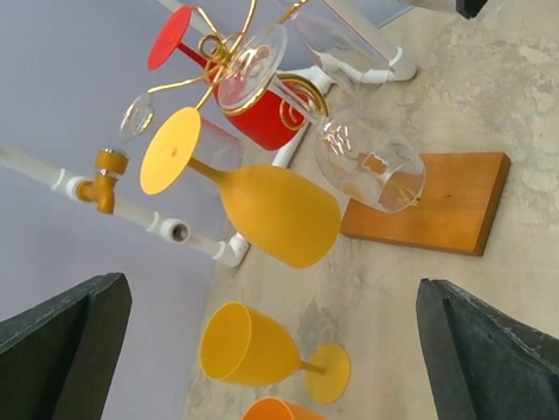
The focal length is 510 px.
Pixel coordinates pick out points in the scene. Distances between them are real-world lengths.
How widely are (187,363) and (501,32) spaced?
27.08 inches

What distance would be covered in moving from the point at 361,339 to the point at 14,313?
0.468 m

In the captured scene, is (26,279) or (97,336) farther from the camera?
(26,279)

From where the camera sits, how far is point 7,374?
3.52 inches

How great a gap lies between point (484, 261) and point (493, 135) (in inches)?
6.31

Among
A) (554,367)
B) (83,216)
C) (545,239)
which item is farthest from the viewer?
(83,216)

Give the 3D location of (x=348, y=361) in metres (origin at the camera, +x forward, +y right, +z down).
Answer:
(0.612, 0.084, 0.182)

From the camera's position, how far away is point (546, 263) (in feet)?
1.596

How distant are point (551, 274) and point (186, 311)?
58.8cm

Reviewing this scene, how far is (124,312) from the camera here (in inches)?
5.93

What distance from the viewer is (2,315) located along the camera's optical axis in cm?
69.3

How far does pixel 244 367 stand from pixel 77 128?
51.8cm

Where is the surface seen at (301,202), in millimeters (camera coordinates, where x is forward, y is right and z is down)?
(441, 19, -7)

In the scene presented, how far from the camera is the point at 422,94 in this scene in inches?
28.44

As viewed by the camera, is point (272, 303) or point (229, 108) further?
point (272, 303)

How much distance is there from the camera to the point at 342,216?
70.9cm

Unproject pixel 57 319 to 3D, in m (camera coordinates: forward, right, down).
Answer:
(0.108, -0.047, 0.023)

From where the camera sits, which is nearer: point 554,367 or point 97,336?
point 554,367

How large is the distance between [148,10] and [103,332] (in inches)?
38.28

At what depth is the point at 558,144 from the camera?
1.741 ft

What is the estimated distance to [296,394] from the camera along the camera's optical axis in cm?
65.1

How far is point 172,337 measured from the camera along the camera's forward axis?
844 millimetres

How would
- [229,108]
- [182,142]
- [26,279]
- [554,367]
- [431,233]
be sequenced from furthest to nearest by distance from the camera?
[26,279] → [431,233] → [182,142] → [229,108] → [554,367]
